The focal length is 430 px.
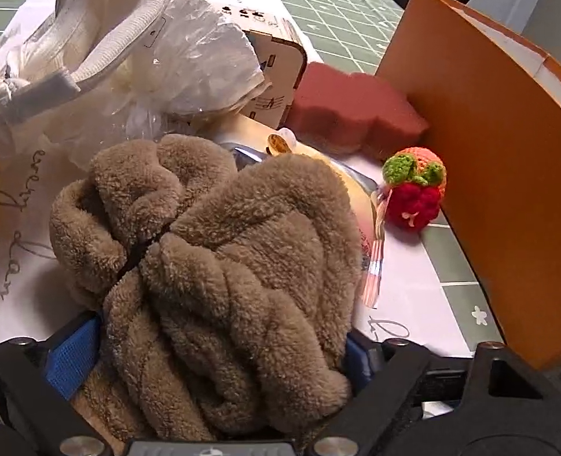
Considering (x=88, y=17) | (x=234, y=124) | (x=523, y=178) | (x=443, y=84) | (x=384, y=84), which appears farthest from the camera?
(x=384, y=84)

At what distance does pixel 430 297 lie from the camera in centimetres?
23.8

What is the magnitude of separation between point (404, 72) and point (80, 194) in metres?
0.30

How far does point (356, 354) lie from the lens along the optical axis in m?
0.11

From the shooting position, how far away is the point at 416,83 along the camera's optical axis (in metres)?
0.33

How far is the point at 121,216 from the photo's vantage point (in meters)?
0.13

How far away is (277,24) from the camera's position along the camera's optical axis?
24.0cm

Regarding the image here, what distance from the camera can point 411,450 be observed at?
60 millimetres

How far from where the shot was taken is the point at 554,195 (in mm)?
212

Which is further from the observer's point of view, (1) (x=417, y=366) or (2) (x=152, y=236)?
(2) (x=152, y=236)

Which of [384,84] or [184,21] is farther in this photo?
[384,84]

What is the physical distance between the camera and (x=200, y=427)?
11.2cm

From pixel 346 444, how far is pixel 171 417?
0.212 ft

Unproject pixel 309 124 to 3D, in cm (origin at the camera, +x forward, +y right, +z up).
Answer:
(27.5, 2.0, 6.7)

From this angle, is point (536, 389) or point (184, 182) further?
point (184, 182)

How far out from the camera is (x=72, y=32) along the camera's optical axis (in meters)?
0.14

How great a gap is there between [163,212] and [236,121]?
9.5 centimetres

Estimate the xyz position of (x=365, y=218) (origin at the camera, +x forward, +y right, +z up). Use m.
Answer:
(0.201, 0.040, 0.004)

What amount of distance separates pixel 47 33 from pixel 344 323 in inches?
5.92

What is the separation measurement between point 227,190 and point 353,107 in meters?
0.18

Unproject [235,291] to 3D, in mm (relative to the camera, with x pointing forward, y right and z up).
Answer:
(113, -12, -17)

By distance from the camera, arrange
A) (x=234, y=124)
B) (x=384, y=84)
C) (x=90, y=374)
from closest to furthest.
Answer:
(x=90, y=374) → (x=234, y=124) → (x=384, y=84)

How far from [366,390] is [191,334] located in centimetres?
5.3
